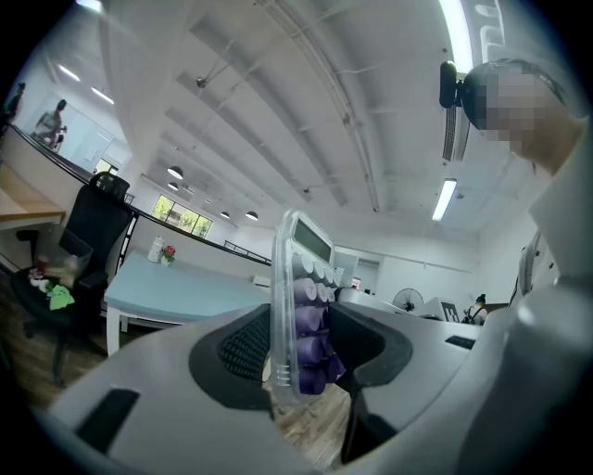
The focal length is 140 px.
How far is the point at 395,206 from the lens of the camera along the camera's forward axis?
3291 mm

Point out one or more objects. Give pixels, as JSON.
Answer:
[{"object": "calculator", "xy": [298, 311]}]

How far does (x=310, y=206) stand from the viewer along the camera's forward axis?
5.26m

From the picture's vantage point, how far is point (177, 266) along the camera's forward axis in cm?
84.3

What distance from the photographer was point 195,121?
262.8cm

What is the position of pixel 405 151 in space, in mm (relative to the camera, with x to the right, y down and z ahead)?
(1877, -1452, 1878)

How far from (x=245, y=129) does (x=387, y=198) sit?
3982 mm

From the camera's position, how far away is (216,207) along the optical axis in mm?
6096

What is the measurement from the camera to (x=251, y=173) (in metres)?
4.61

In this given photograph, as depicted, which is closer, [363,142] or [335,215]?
[363,142]

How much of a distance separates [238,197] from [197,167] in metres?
2.24

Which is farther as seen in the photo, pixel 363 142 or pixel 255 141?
pixel 255 141

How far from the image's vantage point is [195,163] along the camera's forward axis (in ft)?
14.56

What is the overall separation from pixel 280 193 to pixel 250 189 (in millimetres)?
1333

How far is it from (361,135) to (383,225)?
2.54 meters

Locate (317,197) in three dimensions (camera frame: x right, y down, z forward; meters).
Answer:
(0.672, -1.314, 4.791)

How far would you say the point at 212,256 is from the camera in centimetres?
120.9

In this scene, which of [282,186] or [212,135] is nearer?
[212,135]
